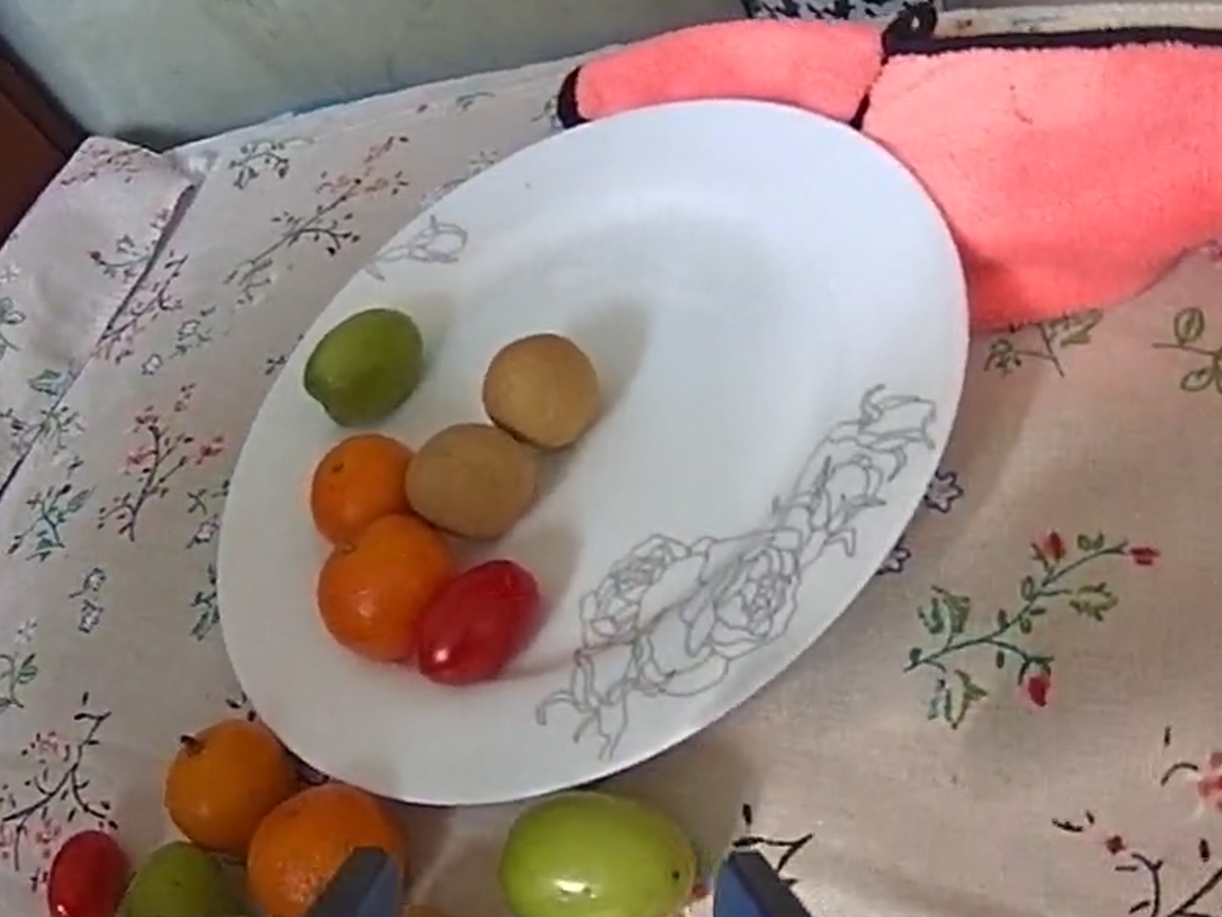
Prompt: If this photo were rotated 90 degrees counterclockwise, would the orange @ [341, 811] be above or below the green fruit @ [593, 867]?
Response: Below

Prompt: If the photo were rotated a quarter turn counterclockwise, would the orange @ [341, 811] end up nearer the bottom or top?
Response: Bottom

